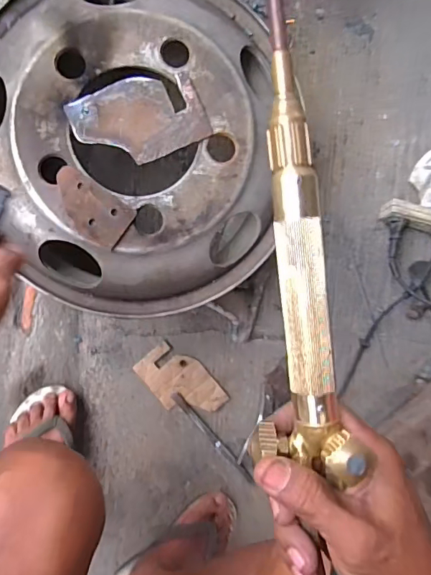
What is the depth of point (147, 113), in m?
0.519
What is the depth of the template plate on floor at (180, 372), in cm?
75.5
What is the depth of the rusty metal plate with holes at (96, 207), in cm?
51.9
